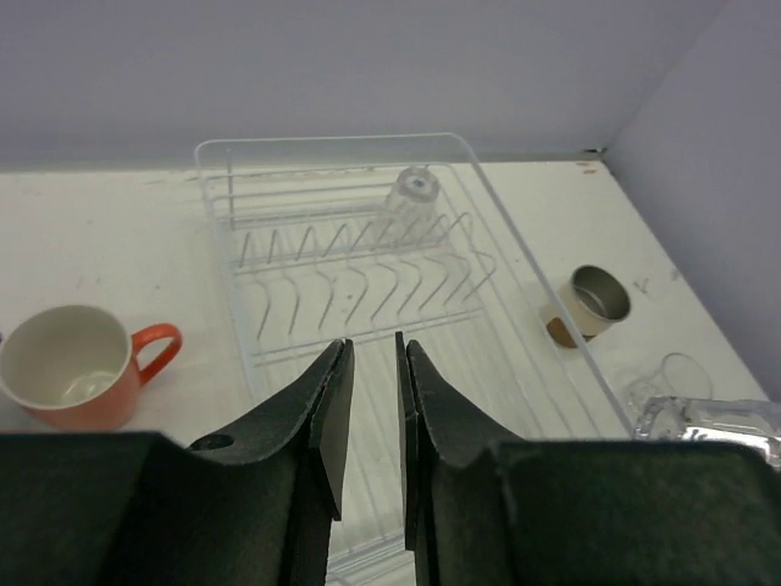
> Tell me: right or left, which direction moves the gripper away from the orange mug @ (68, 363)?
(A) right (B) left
(A)
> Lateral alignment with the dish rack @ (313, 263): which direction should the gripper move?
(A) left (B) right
(A)
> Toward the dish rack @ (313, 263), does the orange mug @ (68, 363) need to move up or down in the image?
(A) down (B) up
(B)
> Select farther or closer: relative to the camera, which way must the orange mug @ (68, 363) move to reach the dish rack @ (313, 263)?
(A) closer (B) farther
(B)
